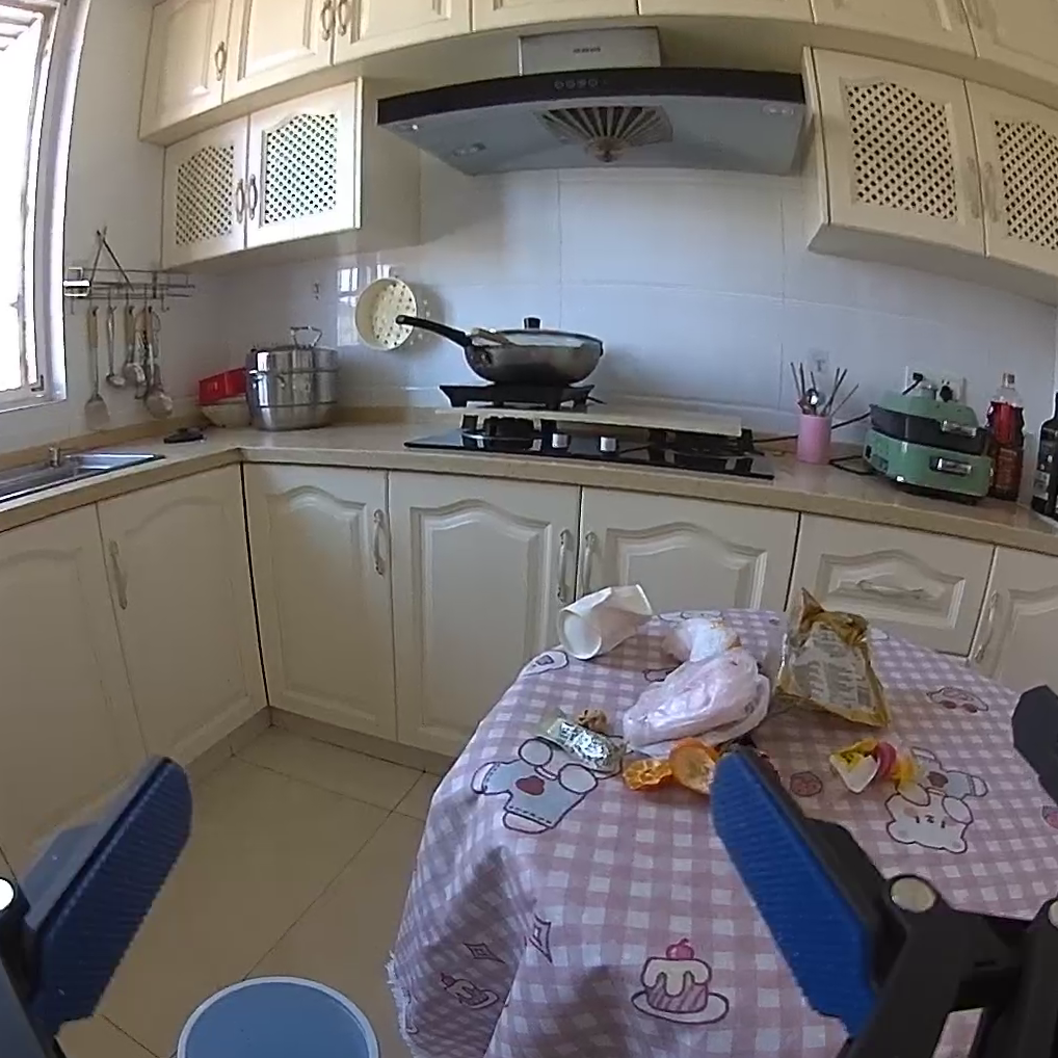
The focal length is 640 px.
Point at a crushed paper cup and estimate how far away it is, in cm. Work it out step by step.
Position in the image: (596, 622)
Edge pixels: (560, 643), (647, 596)
Size in pixels = sqrt((647 - 560)^2 + (643 - 596)^2) = 99 px
Real size: about 9.7 cm
Depth = focal length * real size / size in pixels = 640 * 9.7 / 99 = 62.7 cm
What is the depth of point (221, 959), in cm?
98.6
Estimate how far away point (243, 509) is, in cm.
152.2
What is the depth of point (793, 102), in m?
0.820
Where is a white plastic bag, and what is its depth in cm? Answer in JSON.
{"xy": [711, 692], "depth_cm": 41.2}
